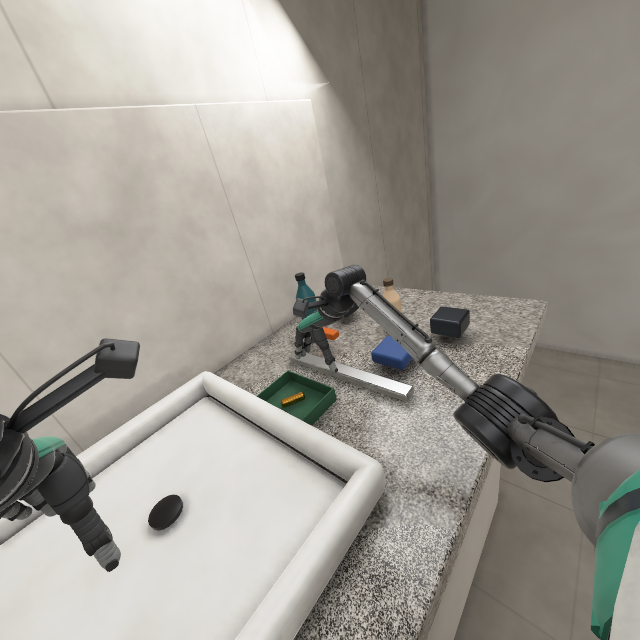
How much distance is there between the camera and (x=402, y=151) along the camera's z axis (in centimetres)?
165.7

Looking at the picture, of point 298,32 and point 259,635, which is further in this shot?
point 298,32

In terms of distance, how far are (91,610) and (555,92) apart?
7.542 ft

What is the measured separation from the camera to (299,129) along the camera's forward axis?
40.54 inches

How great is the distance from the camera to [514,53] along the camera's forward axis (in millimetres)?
1442

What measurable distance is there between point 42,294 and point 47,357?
133mm

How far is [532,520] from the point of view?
1.17 metres

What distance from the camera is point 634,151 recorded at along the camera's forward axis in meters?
1.35

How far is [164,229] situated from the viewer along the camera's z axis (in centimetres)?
76.0

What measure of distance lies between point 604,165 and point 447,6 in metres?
1.11

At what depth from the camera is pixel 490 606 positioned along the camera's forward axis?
989mm

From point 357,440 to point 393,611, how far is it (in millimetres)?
258

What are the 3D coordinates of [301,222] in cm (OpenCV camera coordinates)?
(-6.8, -36.0, 110.1)

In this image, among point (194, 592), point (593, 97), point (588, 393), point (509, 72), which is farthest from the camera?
point (588, 393)

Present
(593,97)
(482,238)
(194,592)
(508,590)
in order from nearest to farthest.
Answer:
(194,592) < (508,590) < (593,97) < (482,238)

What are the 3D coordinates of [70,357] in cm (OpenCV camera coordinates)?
(-55.0, 8.3, 65.7)

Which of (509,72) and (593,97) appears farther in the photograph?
(509,72)

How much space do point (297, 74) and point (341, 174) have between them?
38.5cm

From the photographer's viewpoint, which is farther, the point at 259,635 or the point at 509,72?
the point at 509,72

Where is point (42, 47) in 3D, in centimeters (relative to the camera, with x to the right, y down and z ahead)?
(-55.6, -54.6, 59.8)

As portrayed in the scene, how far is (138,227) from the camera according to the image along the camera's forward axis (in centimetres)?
71.6

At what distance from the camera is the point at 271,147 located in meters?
0.96

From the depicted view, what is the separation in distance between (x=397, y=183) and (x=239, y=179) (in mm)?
1084
